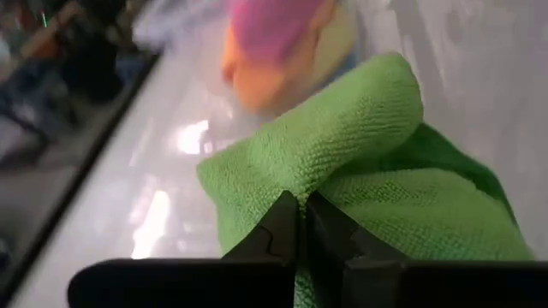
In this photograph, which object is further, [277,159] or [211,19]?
[211,19]

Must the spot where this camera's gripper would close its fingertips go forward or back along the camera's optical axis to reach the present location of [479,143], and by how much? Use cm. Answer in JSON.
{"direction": "forward", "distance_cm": 8.8}

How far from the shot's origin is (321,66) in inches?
10.77

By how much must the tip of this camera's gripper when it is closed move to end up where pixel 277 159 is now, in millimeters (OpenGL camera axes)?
(-9, 18, -8)

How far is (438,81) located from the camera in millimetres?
244

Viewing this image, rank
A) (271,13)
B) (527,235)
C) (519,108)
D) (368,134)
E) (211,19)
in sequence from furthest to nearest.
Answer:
(211,19)
(271,13)
(519,108)
(527,235)
(368,134)

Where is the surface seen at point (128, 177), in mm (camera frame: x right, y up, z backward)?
(-208, -29, -387)

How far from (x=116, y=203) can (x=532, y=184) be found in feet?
1.369

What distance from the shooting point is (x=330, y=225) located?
0.074 metres

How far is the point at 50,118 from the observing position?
10.024ft

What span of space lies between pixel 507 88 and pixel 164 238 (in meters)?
0.333

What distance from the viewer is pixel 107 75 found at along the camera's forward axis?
3.206 meters

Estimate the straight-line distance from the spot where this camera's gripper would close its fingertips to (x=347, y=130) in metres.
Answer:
0.035

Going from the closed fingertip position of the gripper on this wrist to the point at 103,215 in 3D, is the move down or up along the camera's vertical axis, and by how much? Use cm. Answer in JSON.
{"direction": "down", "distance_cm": 5.8}

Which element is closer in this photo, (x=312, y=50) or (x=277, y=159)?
(x=277, y=159)

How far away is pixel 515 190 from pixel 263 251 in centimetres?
18.8

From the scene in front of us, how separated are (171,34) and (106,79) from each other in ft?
10.160

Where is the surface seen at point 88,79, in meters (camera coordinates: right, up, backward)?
(-2.053, 0.850, -3.009)

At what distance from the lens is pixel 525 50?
0.735 feet

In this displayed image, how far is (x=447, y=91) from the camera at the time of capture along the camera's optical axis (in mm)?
235

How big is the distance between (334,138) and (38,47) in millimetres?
3877

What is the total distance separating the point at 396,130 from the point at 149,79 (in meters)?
0.572

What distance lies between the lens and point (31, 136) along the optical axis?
10.312 feet

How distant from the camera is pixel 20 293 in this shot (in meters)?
0.343

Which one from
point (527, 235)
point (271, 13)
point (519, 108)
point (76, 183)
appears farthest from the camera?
point (76, 183)

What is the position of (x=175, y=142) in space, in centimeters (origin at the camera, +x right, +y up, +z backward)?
(-14.0, 2.0, -38.5)

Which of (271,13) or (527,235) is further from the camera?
(271,13)
